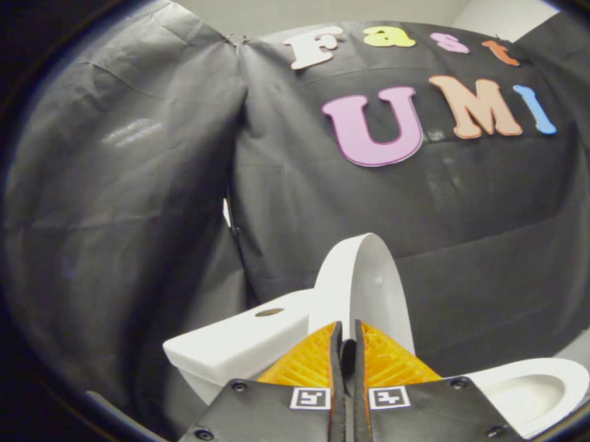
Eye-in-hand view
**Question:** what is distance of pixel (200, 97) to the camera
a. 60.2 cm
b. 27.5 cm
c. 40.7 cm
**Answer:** a

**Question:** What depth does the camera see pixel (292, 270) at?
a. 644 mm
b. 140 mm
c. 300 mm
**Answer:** a

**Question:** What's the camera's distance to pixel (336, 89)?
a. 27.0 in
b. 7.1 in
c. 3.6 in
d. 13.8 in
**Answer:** a

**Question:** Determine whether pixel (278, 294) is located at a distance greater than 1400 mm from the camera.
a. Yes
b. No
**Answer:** b

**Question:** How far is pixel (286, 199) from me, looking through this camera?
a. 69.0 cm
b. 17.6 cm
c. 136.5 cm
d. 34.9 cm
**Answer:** a

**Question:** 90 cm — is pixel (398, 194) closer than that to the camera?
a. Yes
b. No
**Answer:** a

